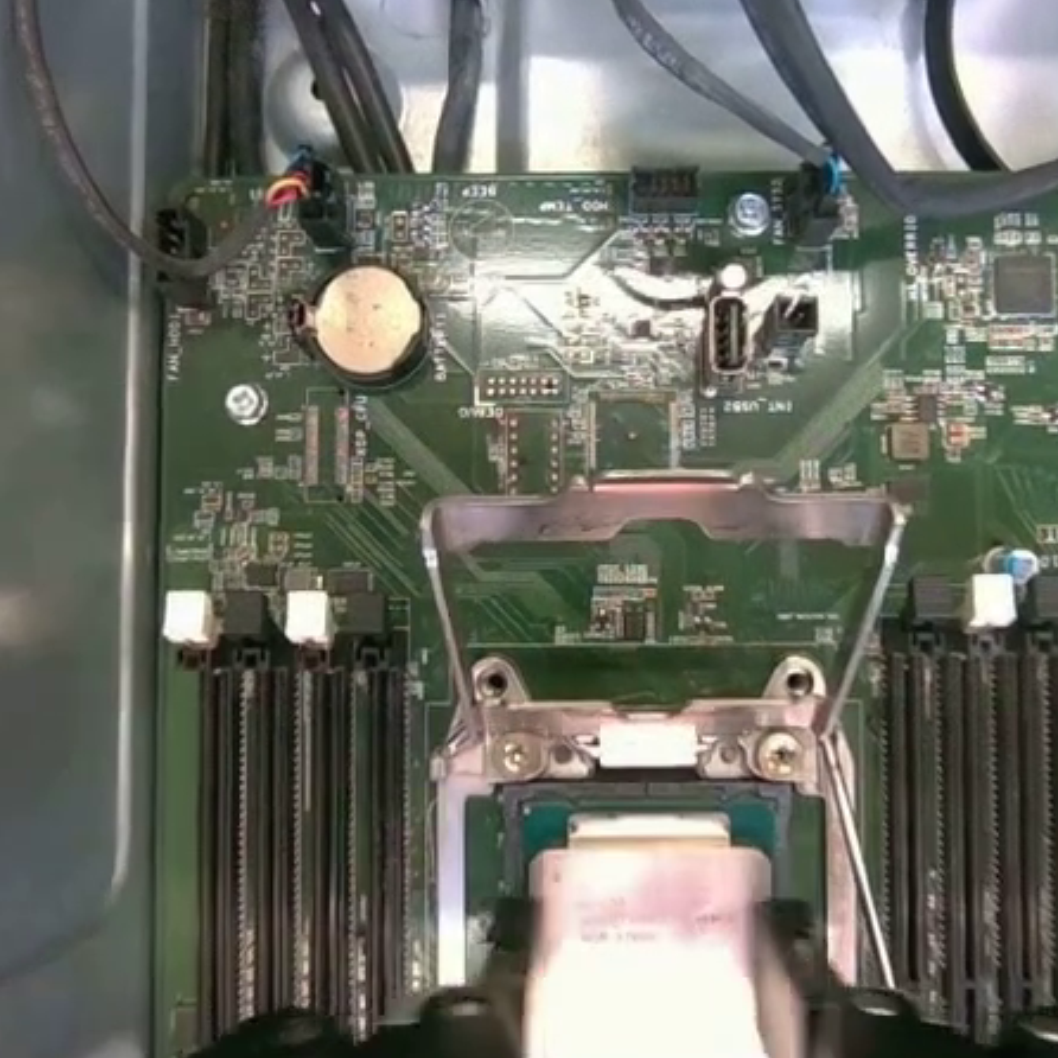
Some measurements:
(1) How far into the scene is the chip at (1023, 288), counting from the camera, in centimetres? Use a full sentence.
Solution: The chip at (1023, 288) appears at a camera distance of 17.5 cm.
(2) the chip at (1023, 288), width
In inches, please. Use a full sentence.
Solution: A gripper closing on the chip at (1023, 288) needs an opening of about 0.5 in.
